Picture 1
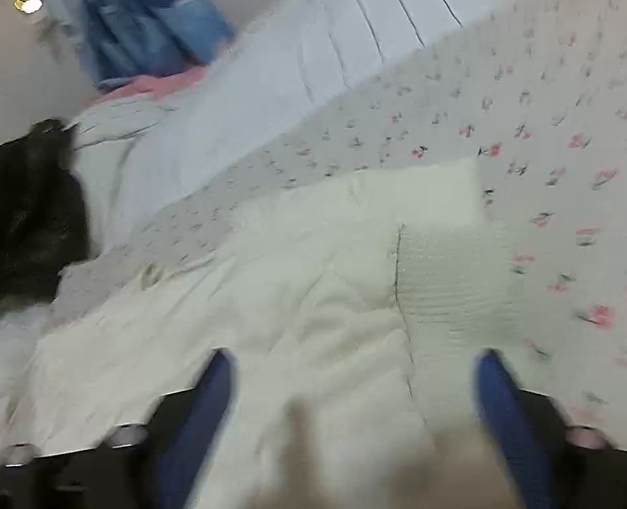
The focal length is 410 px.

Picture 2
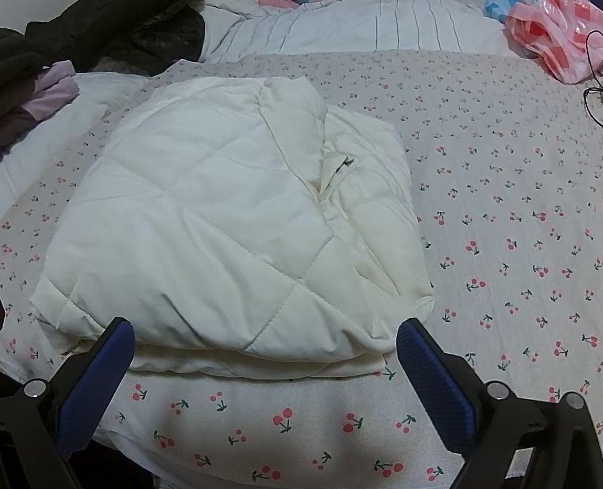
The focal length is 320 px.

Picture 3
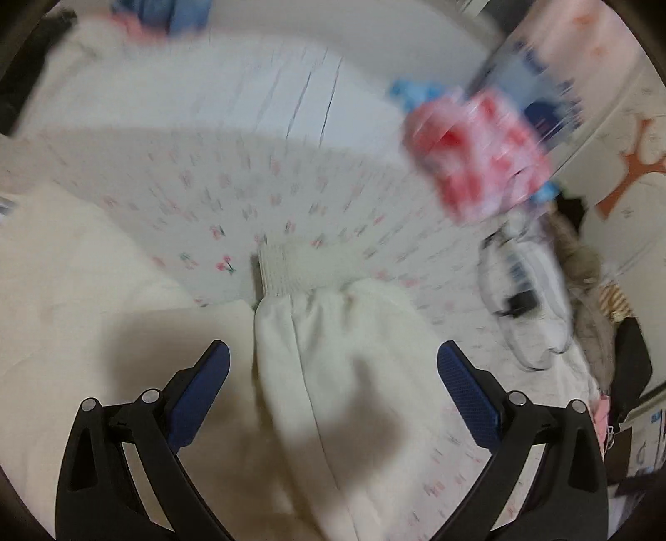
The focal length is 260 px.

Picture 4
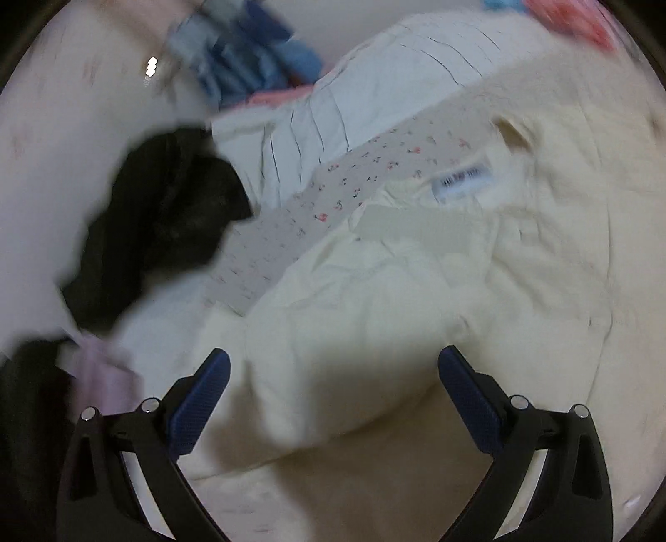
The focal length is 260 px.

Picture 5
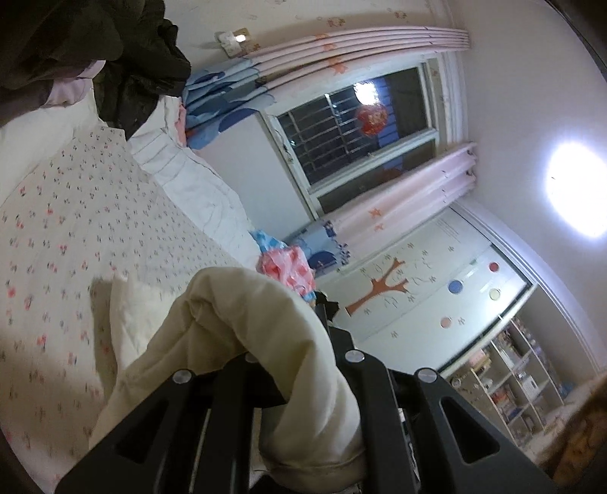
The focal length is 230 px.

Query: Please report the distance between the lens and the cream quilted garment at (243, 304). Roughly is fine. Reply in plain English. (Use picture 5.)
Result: It's about 82 millimetres away.
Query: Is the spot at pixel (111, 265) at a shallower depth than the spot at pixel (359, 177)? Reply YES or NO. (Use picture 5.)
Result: YES
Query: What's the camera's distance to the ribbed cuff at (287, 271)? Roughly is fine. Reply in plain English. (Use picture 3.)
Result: Its depth is about 219 millimetres.
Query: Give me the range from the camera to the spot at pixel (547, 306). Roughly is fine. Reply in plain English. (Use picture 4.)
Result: Depth: 108 millimetres.
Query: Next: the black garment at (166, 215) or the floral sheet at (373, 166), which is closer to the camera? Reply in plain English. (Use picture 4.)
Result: It's the floral sheet.
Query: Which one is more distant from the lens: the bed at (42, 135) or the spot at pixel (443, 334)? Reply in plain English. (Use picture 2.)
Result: the bed at (42, 135)
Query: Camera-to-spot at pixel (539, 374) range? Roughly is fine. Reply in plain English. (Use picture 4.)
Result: The camera is 105 millimetres from the spot at pixel (539, 374).
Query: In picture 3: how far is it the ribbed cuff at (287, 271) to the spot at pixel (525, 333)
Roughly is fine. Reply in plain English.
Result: The distance is about 378 millimetres.
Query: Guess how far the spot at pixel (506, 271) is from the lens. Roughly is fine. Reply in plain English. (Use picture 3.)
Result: Looks like 401 millimetres.
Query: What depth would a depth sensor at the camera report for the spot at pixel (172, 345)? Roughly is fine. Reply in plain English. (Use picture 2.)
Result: Roughly 163 millimetres from the viewpoint.
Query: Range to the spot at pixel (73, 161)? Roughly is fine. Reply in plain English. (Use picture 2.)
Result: It's 432 millimetres away.
